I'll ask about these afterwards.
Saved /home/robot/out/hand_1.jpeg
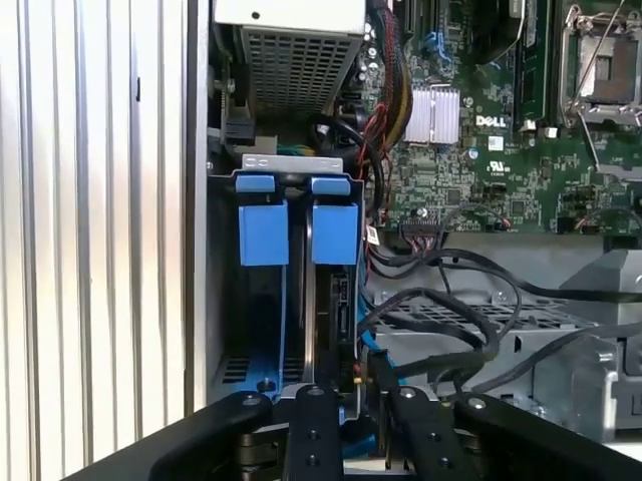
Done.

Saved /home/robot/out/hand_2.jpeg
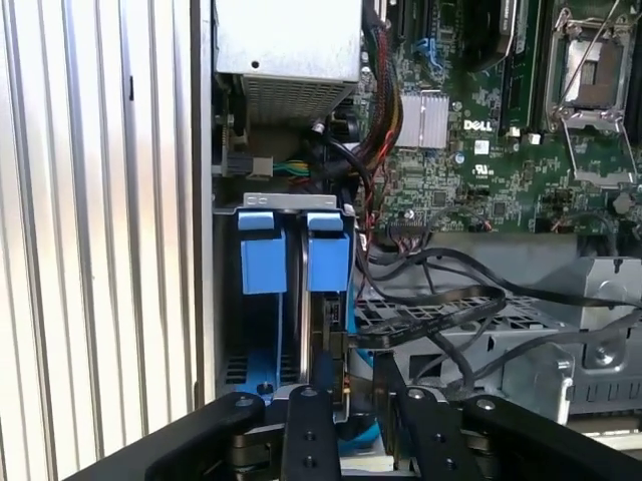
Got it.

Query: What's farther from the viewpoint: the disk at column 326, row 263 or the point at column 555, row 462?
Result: disk at column 326, row 263
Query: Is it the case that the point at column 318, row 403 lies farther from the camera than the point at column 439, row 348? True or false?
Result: False.
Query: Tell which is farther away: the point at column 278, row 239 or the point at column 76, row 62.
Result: point at column 76, row 62
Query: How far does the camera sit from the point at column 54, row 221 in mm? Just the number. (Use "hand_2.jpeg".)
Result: 308
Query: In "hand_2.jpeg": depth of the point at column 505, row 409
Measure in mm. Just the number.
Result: 97
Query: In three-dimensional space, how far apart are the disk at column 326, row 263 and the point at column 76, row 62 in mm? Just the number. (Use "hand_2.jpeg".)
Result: 259
